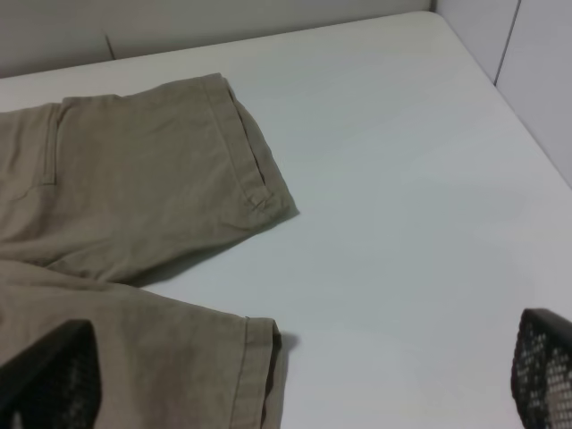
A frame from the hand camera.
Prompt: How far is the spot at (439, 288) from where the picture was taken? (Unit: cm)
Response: 44.7 centimeters.

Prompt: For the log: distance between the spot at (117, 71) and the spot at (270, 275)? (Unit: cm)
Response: 35.9 centimeters.

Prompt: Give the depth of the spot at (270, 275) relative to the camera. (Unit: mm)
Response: 461 millimeters.

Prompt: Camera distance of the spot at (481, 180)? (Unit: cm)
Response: 52.6 centimeters.

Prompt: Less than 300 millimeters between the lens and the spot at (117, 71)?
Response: No.

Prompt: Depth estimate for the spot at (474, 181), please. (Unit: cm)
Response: 52.5 centimeters.

